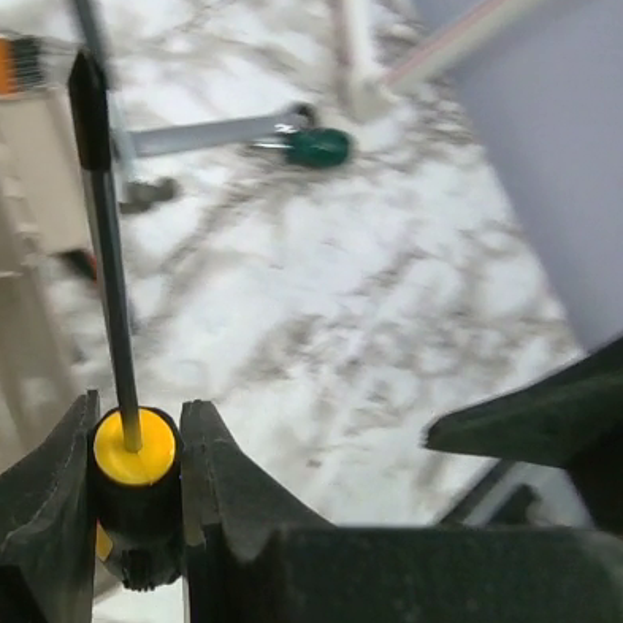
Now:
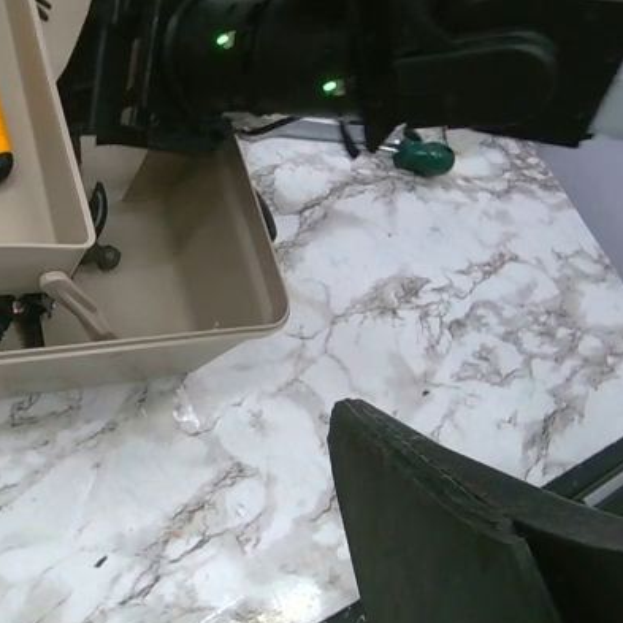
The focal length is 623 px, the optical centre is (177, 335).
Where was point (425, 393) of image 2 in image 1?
[312, 464]
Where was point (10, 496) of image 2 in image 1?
out of view
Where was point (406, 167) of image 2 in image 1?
[299, 162]
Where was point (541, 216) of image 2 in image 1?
[451, 185]
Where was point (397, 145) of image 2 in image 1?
[287, 135]
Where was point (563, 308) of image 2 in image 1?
[466, 304]
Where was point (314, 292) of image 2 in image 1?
[188, 377]
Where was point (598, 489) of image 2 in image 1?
[480, 505]
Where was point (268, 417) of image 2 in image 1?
hidden
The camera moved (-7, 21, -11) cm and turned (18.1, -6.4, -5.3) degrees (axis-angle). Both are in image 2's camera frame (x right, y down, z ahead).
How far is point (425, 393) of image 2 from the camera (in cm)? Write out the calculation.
Match in image 1: (312, 464)
Lens distortion: small
Without the rotation = (312, 464) rotated by (-18.1, 6.4, 5.3) degrees = (386, 719)
Parallax in y = 719 - 393 = 326 px
Pixels from centre = 719 - 335 = 384 px
Depth = (focal length × move down - pixels from centre × move ahead) / parallax = (623 × 21 - 384 × (-11)) / 326 = (13083 - (-4224)) / 326 = 17307 / 326 = 53.1 cm
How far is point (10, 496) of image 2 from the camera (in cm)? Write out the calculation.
Match in image 1: out of view, so can't triangulate
Depth by eye ≈ 37.4 cm
